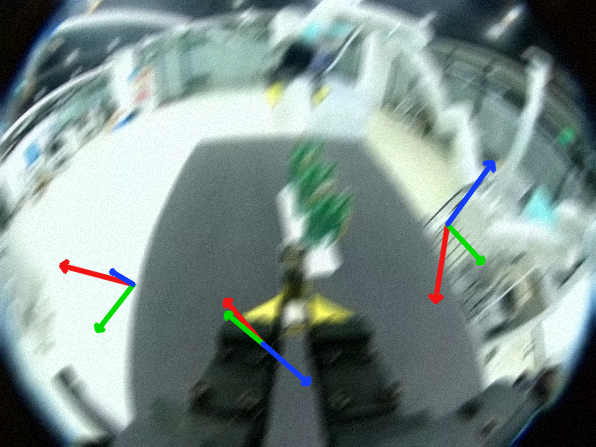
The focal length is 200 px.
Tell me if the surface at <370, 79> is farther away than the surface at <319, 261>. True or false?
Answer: true
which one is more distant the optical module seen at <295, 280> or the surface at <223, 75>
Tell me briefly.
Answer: I'd go with the surface at <223, 75>.
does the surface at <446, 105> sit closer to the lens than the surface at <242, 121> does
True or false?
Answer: true
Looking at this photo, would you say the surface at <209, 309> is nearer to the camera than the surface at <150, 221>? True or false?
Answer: true
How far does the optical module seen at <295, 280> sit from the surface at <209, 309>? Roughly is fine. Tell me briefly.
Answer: Close to 25 centimeters.
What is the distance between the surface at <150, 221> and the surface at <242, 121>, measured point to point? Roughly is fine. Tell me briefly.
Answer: The distance is about 224 centimeters.
